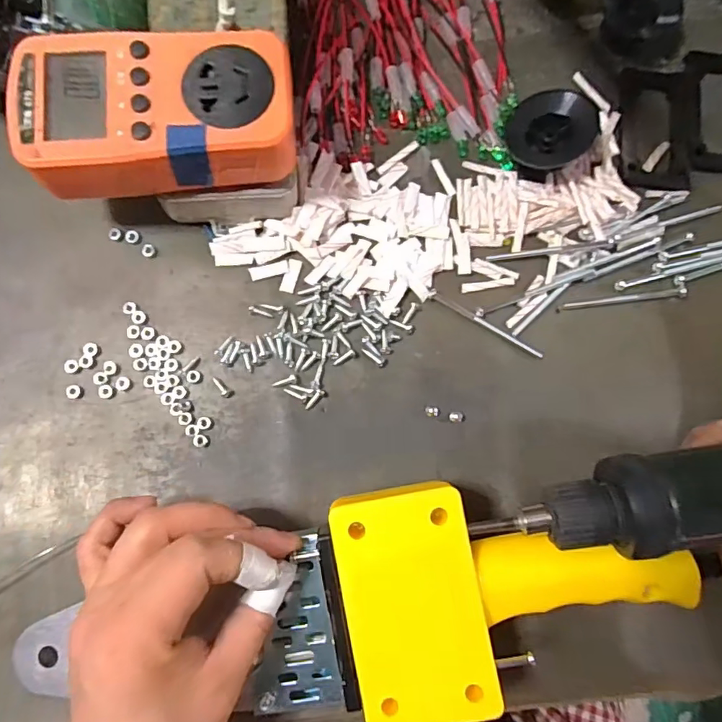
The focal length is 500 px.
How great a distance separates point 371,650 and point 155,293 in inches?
8.56

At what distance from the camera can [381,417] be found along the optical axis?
0.906 feet

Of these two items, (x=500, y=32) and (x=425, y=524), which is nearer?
(x=425, y=524)

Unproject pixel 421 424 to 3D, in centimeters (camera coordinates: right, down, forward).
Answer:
(3.4, 3.6, 27.7)

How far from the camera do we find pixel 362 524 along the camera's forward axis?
8.43 inches

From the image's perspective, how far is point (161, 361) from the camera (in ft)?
0.89

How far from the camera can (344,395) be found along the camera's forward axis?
0.909 feet

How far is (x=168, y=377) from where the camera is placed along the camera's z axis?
269 millimetres

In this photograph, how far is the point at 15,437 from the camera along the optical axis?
258mm

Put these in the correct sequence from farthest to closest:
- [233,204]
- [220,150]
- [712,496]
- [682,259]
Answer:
[682,259], [233,204], [220,150], [712,496]

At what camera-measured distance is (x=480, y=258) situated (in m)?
0.30

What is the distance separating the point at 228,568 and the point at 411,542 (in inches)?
3.15

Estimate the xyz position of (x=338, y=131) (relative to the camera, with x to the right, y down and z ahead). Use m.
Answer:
(-0.014, -0.135, 0.308)

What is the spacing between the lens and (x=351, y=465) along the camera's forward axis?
0.27m

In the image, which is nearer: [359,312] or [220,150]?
[220,150]

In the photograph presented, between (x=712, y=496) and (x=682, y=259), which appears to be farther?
(x=682, y=259)

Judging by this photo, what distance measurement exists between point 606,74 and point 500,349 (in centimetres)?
19.3

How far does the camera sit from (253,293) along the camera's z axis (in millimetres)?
284

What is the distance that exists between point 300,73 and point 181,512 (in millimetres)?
262

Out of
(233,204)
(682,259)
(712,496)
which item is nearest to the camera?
(712,496)

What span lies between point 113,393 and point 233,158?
13.8cm

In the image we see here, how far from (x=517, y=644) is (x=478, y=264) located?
0.690ft

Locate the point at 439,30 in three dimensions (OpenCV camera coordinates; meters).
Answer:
(0.048, -0.203, 0.332)
